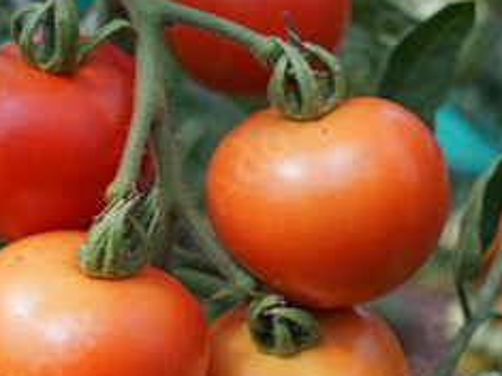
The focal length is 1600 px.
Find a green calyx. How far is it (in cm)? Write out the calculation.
Position in the image: (120, 238)
Edge pixels: (90, 276), (157, 191)
Apparent size = sqrt((157 - 90)^2 + (276 - 191)^2) = 108 px
Actual size ≈ 2.9 cm
Distance = focal length * actual size / apparent size = 1600 * 2.9 / 108 = 43.0 cm
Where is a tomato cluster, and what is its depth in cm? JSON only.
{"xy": [142, 330], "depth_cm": 43.0}
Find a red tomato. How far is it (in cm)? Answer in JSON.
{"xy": [77, 355], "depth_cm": 42.3}
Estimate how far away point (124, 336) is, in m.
0.43
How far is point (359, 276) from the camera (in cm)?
44.9
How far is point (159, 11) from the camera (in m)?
0.47
